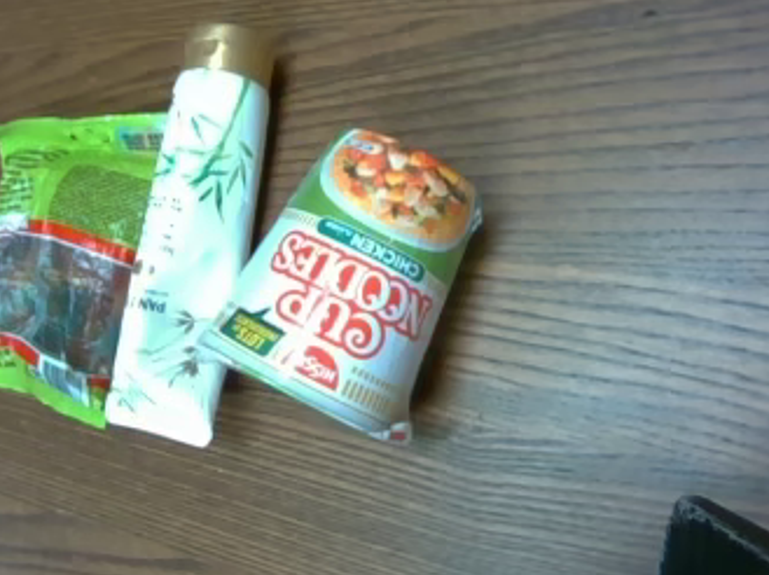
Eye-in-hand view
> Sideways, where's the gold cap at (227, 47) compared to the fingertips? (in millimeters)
To line the gripper up with the gold cap at (227, 47), it needs to move 33 millimeters left.
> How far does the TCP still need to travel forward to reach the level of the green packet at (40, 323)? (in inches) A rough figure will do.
Looking down the gripper's axis, the fingertips are behind the green packet at (40, 323) by 12 inches.
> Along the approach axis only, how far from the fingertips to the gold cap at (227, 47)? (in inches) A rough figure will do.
Counting only the direction the gripper points, the gold cap at (227, 47) is ahead of the jaw tips by 12 inches.
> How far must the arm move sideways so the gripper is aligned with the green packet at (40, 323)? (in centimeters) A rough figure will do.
In the left-right direction, the green packet at (40, 323) is displaced from the claw by 14 centimeters left.
